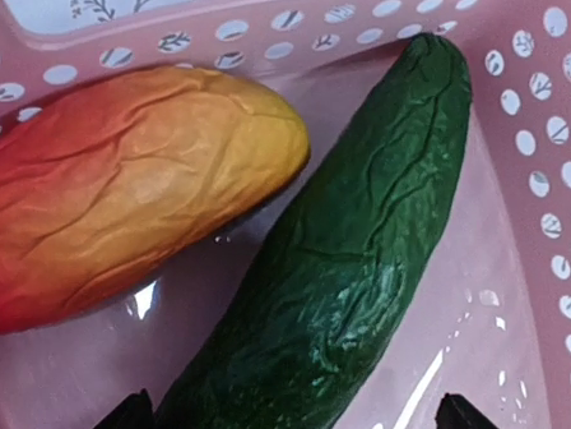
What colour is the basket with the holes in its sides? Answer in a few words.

Pink

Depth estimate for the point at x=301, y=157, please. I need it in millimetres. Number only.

115

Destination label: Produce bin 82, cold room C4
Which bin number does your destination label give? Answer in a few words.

Bin 82

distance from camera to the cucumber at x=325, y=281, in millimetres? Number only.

94

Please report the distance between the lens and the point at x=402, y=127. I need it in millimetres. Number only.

105

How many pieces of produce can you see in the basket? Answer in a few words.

Two

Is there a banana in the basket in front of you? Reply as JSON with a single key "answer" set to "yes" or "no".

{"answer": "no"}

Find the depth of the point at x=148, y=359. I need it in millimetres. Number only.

124

